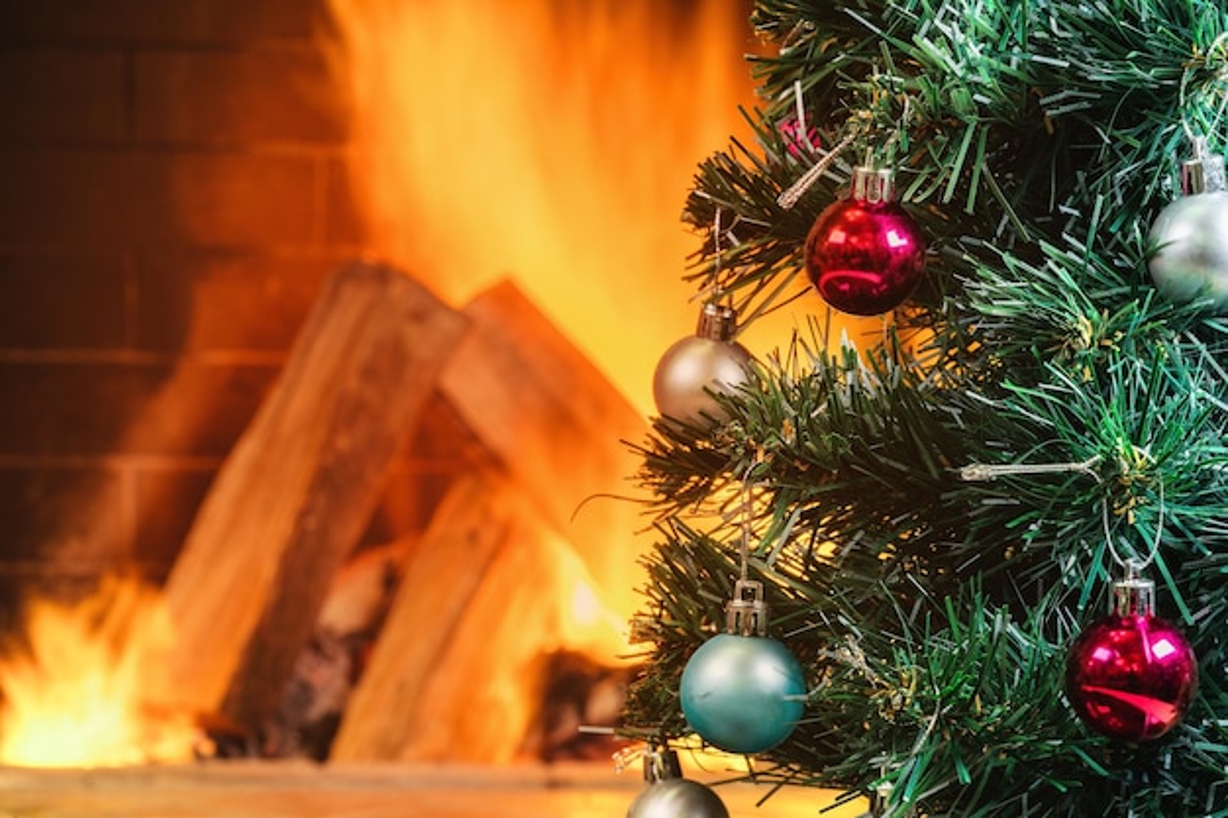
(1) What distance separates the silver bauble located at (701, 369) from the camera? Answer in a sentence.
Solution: It's about 712 millimeters away.
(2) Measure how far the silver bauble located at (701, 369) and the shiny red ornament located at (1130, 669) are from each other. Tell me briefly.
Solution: roughly 178 millimeters
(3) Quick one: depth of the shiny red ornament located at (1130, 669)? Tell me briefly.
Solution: Close to 578 millimeters.
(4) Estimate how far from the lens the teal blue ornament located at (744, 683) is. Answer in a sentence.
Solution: It's 639 millimeters away.
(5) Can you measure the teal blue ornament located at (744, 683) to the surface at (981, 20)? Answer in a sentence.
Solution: I get 177 millimeters.
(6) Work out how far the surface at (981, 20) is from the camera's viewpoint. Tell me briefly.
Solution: Roughly 629 millimeters from the viewpoint.
